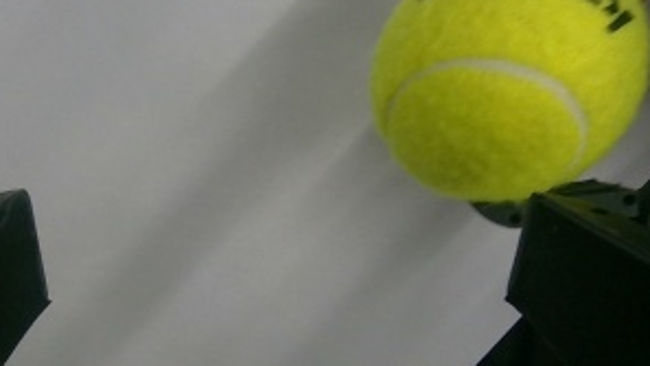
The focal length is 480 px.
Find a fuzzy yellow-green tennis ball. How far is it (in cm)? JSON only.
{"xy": [513, 66], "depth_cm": 10.4}
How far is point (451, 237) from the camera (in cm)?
21.3
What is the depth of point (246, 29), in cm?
19.0
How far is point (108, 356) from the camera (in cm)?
20.5
